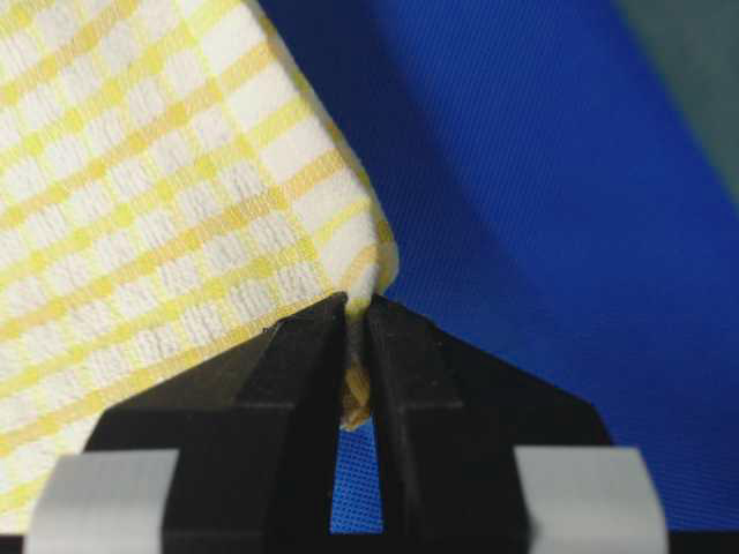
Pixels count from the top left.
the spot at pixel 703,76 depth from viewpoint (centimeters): 23
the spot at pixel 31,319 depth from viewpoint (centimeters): 19
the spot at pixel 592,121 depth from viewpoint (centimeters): 23
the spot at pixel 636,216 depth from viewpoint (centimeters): 22
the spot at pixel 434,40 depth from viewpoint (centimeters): 23
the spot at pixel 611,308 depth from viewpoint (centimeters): 22
